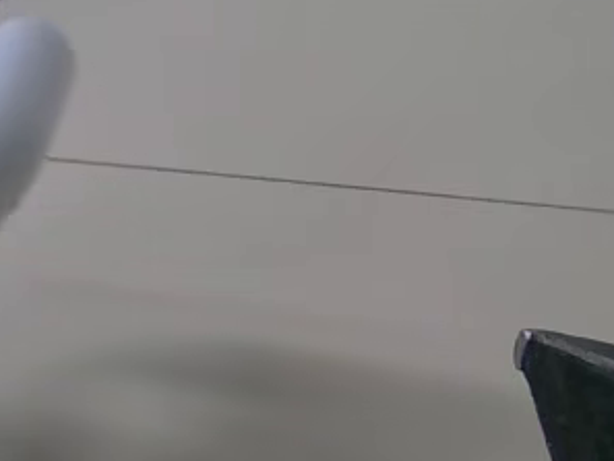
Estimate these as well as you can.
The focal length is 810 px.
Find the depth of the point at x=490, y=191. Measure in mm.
About 321 mm from the camera.
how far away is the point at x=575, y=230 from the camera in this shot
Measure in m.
It's 0.291 m away.
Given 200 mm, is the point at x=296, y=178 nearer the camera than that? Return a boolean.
false
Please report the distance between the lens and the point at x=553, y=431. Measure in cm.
10.0 cm, roughly.
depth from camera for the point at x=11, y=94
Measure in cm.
I'd estimate 14.6 cm.
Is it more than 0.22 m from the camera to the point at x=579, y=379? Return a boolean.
false
